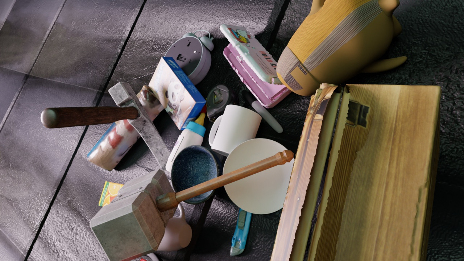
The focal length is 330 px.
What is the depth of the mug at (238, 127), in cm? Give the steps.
Edge pixels: (244, 107), (223, 155)
True size across the line of sight ≈ 10.4 cm
Size in pixels = √((244 - 223)² + (155 - 107)²) = 52 px
Depth = focal length · true size / size in pixels = 330 · 10.4 / 52 = 66.0 cm
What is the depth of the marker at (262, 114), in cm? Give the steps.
Edge pixels: (242, 90), (282, 132)
True size across the line of sight ≈ 11.6 cm
Size in pixels = √((282 - 242)² + (132 - 90)²) = 58 px
Depth = focal length · true size / size in pixels = 330 · 11.6 / 58 = 66.0 cm
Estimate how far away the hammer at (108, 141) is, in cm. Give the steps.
Edge pixels: (149, 87), (89, 160)
True size across the line of sight ≈ 17.7 cm
Size in pixels = √((149 - 89)² + (160 - 87)²) = 94 px
Depth = focal length · true size / size in pixels = 330 · 17.7 / 94 = 62.1 cm
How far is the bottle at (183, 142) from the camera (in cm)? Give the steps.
Edge pixels: (205, 116), (165, 167)
True size across the line of sight ≈ 13.9 cm
Size in pixels = √((205 - 165)² + (167 - 116)²) = 65 px
Depth = focal length · true size / size in pixels = 330 · 13.9 / 65 = 70.6 cm
